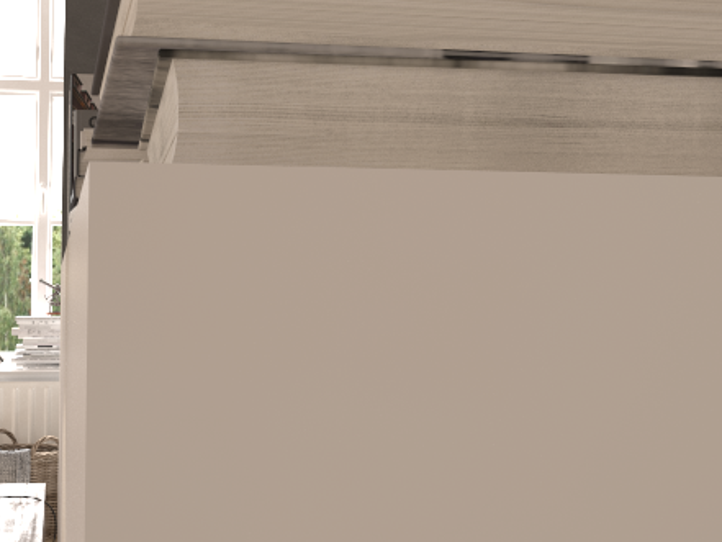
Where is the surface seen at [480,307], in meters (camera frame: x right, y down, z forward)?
(0.03, 0.01, 0.32)

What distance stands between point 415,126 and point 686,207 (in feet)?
0.21

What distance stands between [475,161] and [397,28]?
0.04 m

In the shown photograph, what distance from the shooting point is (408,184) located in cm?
32

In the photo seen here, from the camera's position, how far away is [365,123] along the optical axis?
0.34 m

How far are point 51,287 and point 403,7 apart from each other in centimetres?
633

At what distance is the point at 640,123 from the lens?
0.35m

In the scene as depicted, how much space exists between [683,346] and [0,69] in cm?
661

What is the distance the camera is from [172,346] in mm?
305

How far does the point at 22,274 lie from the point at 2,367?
1.44 ft

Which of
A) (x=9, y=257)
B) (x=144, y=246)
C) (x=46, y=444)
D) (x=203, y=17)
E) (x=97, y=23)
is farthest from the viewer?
(x=9, y=257)

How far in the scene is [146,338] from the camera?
1.00ft

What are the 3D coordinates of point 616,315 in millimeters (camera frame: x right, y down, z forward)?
(57, 10, 325)

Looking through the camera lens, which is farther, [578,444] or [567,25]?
[567,25]

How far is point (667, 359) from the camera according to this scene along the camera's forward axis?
33 cm

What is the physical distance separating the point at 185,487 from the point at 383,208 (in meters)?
0.07

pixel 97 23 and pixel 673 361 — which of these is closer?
pixel 673 361

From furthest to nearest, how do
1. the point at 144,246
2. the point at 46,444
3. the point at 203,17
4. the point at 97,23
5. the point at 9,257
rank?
the point at 9,257, the point at 46,444, the point at 97,23, the point at 203,17, the point at 144,246

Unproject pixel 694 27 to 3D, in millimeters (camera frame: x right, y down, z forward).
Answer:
(81, -59, 351)

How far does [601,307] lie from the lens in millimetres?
324

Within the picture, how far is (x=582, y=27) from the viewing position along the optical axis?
35cm

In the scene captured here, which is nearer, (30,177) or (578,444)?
(578,444)

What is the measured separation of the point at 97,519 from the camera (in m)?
0.30
